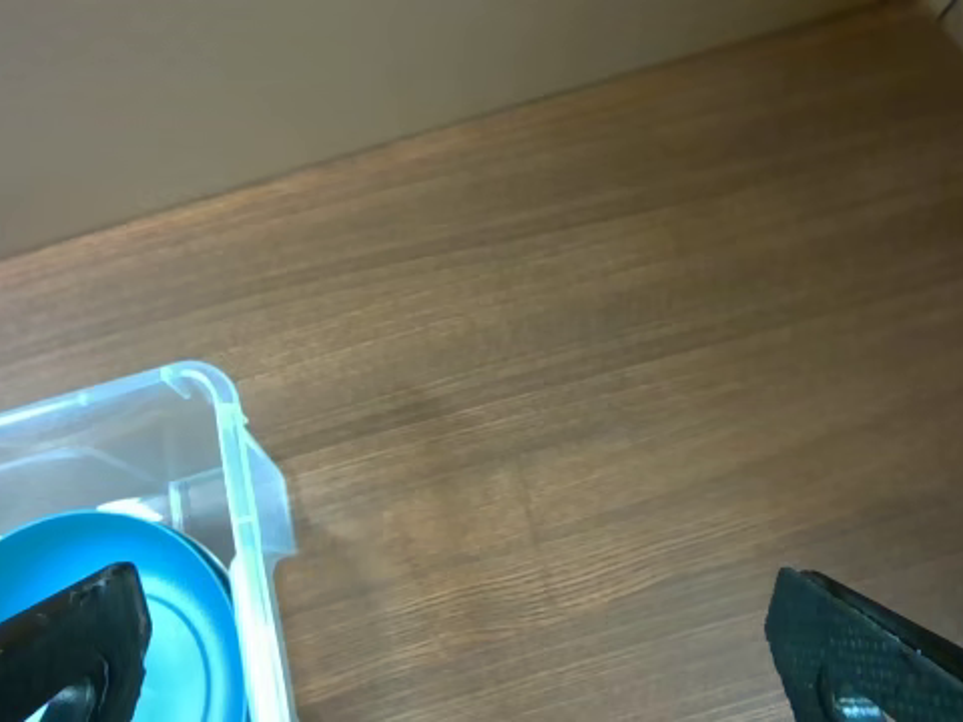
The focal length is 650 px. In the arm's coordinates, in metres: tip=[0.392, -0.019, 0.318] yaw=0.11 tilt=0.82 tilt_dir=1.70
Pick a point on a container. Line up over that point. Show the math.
Container: at (133, 448)
Going straight down, the gripper lands at: (484, 623)
Error right in the picture: about -0.200 m
Error up in the picture: about 0.089 m
Picture right, in the arm's axes = (cos(yaw), sin(yaw)) = (cos(0.11), sin(0.11)) = (0.994, 0.110)
Picture up, in the arm's axes = (-sin(yaw), cos(yaw)) = (-0.110, 0.994)
Move = error right * picture right + error up * picture up = -0.200 * (0.994, 0.110) + 0.089 * (-0.110, 0.994) = (-0.209, 0.066) m
Target = tip + move = (0.392, -0.019) + (-0.209, 0.066) = (0.183, 0.047) m
Length of the move = sqrt((-0.209)^2 + 0.066^2) = 0.219 m
Lined up before moving (within 0.02 m)? 0.219 >= 0.02, so no
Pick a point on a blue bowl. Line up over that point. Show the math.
Blue bowl: at (67, 544)
Going straight down, the gripper lands at: (484, 623)
Error right in the picture: about -0.239 m
Error up in the picture: about 0.037 m
Picture right, in the arm's axes = (cos(yaw), sin(yaw)) = (cos(0.11), sin(0.11)) = (0.994, 0.110)
Picture up, in the arm's axes = (-sin(yaw), cos(yaw)) = (-0.110, 0.994)
Move = error right * picture right + error up * picture up = -0.239 * (0.994, 0.110) + 0.037 * (-0.110, 0.994) = (-0.242, 0.010) m
Target = tip + move = (0.392, -0.019) + (-0.242, 0.010) = (0.150, -0.009) m
Length of the move = sqrt((-0.242)^2 + 0.010^2) = 0.242 m
Lined up before moving (within 0.02 m)? 0.242 >= 0.02, so no
